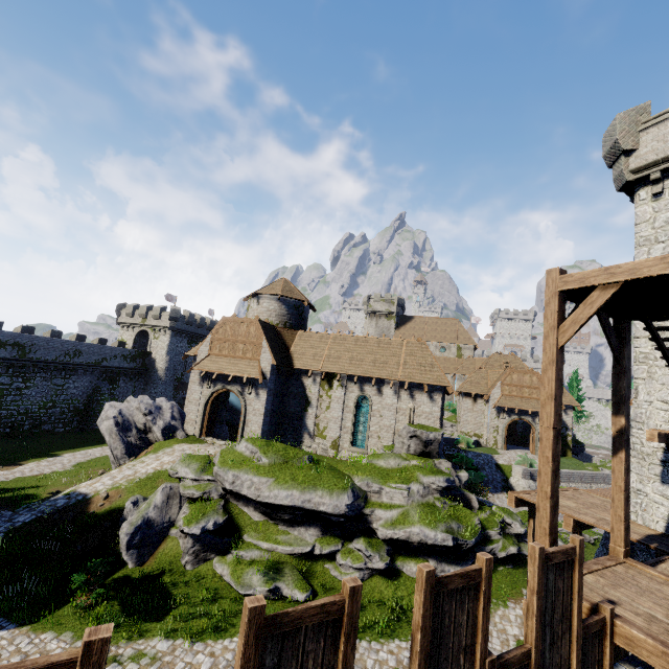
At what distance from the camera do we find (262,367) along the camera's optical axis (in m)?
24.1

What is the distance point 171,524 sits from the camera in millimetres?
16391

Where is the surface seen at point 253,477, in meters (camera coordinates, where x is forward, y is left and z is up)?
(16.33, 3.95, -6.96)

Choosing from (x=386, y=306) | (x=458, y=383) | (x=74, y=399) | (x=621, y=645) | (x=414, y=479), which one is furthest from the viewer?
(x=386, y=306)

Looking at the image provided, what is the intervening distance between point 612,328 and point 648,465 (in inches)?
323

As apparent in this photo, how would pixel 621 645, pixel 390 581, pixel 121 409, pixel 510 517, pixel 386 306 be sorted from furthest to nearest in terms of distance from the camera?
pixel 386 306 → pixel 121 409 → pixel 510 517 → pixel 390 581 → pixel 621 645

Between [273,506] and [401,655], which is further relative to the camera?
[273,506]

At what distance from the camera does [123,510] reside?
16.8 meters

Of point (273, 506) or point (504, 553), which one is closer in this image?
point (273, 506)

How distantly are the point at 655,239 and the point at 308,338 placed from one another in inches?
840

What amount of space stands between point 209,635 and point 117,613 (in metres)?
3.45

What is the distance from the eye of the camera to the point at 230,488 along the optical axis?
1633cm

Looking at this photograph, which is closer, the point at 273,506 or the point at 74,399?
the point at 273,506

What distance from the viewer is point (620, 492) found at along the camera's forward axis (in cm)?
775

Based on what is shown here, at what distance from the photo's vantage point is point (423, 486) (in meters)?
18.0

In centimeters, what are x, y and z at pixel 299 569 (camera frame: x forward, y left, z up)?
(1560, 163, -1095)

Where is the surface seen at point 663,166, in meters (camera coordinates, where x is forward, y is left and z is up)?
(13.59, -13.36, 6.82)

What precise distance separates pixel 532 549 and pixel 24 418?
4644 cm

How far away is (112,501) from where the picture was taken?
17.1 m

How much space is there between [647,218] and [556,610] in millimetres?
16338

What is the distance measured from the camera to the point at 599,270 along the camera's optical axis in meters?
6.24

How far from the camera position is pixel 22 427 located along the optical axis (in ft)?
113

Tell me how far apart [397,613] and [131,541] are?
12007mm
